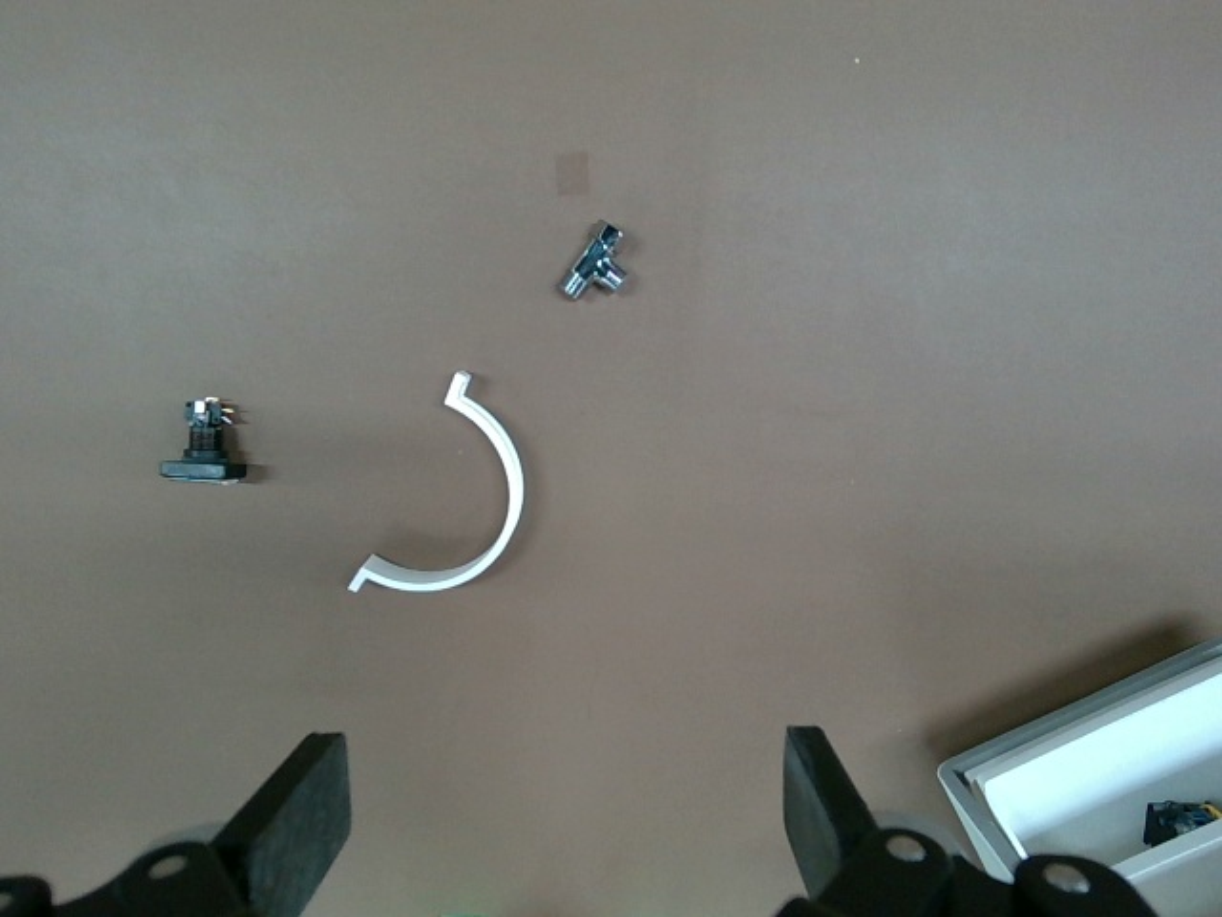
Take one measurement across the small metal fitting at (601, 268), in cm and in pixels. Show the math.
Physical span ≈ 3.4 cm
Edges: (581, 255), (621, 281)
Span in the image = sqrt((621 - 581)^2 + (281 - 255)^2) = 48 px
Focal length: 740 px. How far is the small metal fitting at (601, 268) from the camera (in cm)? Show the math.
Depth = focal length * physical span / span in the image = 740 * 3.4 / 48 = 52.4 cm
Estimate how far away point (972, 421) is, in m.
0.57
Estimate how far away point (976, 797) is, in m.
0.57
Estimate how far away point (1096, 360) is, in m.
0.56
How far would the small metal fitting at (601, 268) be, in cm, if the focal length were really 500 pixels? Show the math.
Depth = focal length * physical span / span in the image = 500 * 3.4 / 48 = 35.4 cm
